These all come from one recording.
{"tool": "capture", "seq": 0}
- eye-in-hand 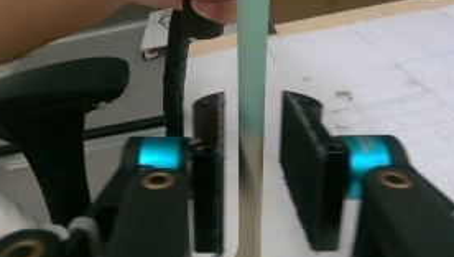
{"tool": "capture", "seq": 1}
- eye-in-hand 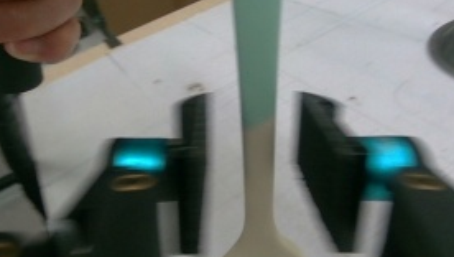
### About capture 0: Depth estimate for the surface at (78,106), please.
Approx. 400 mm

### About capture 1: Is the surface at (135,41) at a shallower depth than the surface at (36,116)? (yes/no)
No

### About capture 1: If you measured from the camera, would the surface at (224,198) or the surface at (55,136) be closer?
The surface at (224,198)

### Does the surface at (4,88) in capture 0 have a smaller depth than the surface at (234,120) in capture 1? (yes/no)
No

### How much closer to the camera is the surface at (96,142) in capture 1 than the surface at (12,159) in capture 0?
933 mm

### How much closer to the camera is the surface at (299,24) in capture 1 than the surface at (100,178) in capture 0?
830 mm

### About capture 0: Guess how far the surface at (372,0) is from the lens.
Approx. 1827 mm

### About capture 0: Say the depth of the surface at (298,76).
Approx. 417 mm

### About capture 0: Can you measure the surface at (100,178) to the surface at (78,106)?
Approx. 934 mm

